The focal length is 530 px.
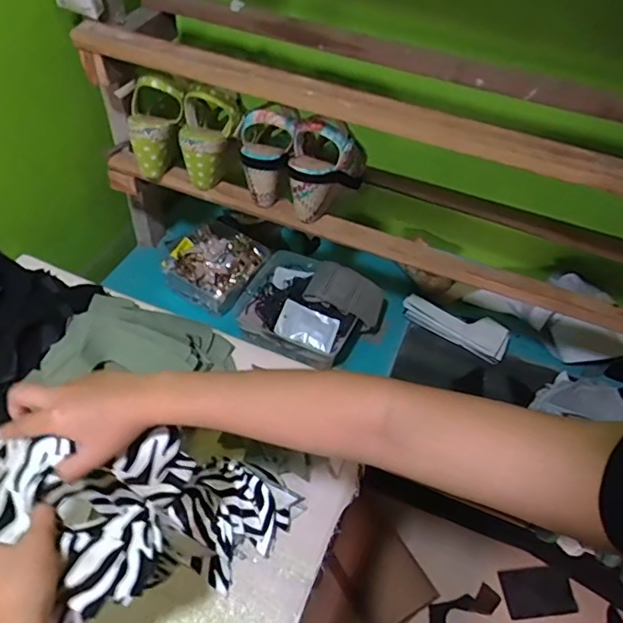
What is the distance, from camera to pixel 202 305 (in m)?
0.959

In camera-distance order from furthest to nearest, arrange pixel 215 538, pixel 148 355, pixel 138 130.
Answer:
pixel 138 130
pixel 148 355
pixel 215 538

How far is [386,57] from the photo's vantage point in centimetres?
72.5

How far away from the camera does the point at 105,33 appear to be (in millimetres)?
711

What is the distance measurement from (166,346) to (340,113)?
14.28 inches

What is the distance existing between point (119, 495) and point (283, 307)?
450 millimetres

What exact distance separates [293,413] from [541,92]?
561 millimetres

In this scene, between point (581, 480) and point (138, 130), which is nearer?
point (581, 480)

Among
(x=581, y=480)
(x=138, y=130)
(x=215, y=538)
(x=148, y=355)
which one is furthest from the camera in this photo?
(x=138, y=130)

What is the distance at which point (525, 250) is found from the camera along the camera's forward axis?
3.551ft

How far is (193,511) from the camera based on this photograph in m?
0.594

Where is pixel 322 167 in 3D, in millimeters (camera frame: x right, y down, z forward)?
(16, -203, 746)

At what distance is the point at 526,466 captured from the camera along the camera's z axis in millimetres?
304

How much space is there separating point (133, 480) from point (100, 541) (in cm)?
6.2

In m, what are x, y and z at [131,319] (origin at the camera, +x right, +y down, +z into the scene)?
(-0.227, 0.010, 0.669)

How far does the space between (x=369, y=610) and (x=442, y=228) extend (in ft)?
2.891

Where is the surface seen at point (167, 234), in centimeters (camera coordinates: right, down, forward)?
(-30.2, -16.2, 111.0)

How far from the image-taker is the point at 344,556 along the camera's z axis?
1246mm

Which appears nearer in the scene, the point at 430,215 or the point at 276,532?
the point at 276,532

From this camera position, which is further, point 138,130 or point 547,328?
point 547,328

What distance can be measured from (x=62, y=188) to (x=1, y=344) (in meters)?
0.335

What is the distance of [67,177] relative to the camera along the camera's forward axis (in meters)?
0.905

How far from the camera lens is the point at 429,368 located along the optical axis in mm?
1124
